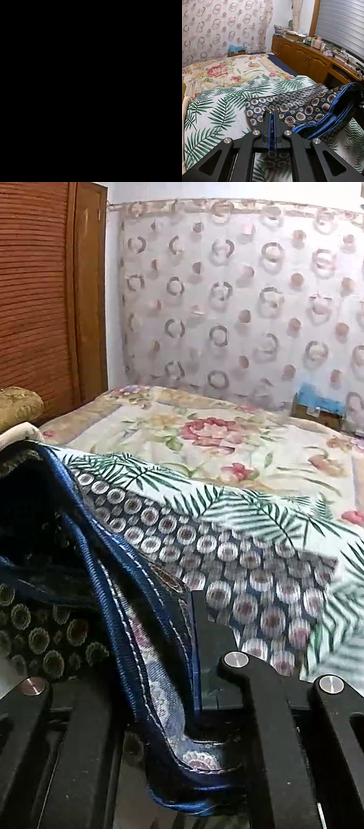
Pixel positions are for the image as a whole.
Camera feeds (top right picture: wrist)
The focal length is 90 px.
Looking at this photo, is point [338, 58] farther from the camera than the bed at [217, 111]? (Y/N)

Y.

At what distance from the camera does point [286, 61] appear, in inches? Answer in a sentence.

Looking through the camera, point [286, 61] is about 70.9 in away.

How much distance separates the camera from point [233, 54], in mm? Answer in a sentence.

Point [233, 54] appears at a camera distance of 1517 mm.

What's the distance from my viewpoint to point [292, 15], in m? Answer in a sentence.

Point [292, 15] has a depth from the camera of 1.631 m.

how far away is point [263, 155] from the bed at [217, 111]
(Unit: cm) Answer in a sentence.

A straight line from the bed at [217, 111] to point [263, 155] would be 16.2 cm long.

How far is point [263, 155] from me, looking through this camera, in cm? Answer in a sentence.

The distance between the lens and point [263, 155] is 14.9 cm.

